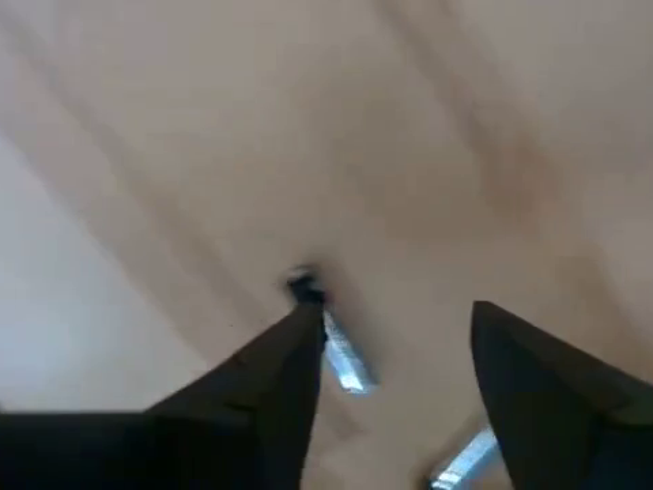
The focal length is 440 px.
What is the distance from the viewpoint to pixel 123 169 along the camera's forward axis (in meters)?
0.128

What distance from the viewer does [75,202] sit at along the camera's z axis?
0.131 meters

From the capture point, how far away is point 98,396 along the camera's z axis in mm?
152

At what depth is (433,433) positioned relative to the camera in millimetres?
150

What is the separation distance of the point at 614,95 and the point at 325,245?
0.090 metres

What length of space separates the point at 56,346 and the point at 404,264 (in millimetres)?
113

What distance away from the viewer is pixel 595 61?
11.2cm

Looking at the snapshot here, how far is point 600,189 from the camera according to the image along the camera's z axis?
122 mm

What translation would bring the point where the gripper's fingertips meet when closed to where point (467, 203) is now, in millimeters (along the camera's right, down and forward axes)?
(22, -30, 18)

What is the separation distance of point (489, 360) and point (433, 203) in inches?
1.92

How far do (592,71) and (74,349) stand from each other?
17.4 centimetres

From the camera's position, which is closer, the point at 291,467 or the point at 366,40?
the point at 291,467

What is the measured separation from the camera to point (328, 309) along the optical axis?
13.8 cm

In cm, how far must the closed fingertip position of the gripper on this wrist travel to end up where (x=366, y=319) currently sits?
3.1

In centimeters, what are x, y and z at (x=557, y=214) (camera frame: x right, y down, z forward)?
(6.8, -0.9, 12.5)

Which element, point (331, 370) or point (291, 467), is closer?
point (291, 467)

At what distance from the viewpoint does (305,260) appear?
13.3 centimetres

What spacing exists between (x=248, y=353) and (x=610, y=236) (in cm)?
11.3

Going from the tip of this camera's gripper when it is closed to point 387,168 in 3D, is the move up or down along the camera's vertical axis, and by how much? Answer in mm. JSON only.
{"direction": "up", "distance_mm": 40}

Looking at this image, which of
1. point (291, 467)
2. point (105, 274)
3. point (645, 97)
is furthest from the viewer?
point (105, 274)

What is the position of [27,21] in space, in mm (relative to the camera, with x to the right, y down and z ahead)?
(-75, -57, 117)

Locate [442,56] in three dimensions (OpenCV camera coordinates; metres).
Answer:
(0.031, -0.050, 0.114)

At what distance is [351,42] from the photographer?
11.4 centimetres

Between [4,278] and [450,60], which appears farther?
[4,278]

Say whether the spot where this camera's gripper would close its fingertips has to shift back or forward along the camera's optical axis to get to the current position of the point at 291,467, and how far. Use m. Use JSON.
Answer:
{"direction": "back", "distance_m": 0.032}

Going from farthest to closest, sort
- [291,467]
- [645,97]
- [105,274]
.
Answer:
[105,274]
[645,97]
[291,467]

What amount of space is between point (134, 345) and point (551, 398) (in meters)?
0.123
